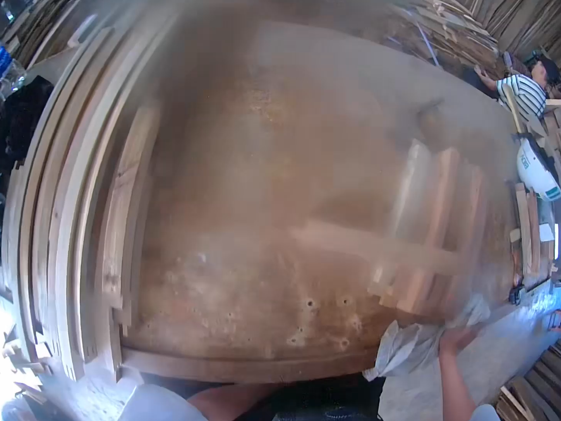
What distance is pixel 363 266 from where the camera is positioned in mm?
379

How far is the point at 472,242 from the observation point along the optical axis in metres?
0.378

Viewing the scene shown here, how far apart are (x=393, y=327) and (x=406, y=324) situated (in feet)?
0.106

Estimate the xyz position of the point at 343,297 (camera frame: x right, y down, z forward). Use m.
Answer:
(0.107, 0.150, 0.385)

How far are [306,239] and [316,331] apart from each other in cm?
16.0

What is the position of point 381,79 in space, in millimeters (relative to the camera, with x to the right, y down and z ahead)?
(220, -298, 444)

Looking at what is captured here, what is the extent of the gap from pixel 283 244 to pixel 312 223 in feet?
0.192

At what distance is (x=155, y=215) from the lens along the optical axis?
0.358m

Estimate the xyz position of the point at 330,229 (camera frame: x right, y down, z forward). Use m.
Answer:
(0.083, 0.032, 0.390)

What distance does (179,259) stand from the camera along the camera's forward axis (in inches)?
13.99

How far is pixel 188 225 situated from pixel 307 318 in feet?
0.814

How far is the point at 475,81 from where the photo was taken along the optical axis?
1.118 m

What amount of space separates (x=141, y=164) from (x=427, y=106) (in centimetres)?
60.4

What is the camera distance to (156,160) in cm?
36.1

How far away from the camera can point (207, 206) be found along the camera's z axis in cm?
37.6

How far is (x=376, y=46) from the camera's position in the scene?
0.454 meters

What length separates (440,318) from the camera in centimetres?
37.1
